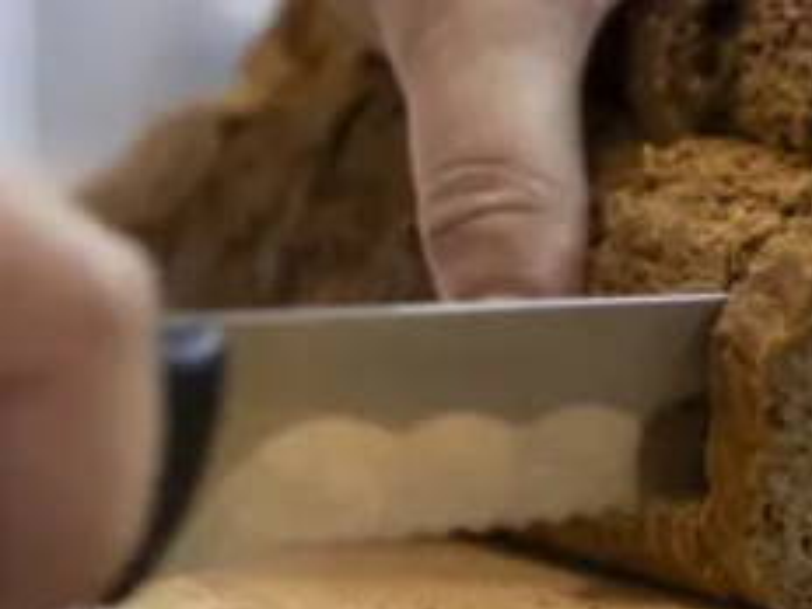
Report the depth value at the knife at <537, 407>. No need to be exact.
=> 66 cm.
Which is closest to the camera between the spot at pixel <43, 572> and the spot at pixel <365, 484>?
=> The spot at pixel <43, 572>.
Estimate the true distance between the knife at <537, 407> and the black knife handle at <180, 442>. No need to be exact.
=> 9 cm.
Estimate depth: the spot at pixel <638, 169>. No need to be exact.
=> 76 cm.
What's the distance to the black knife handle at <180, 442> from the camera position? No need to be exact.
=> 57 cm.
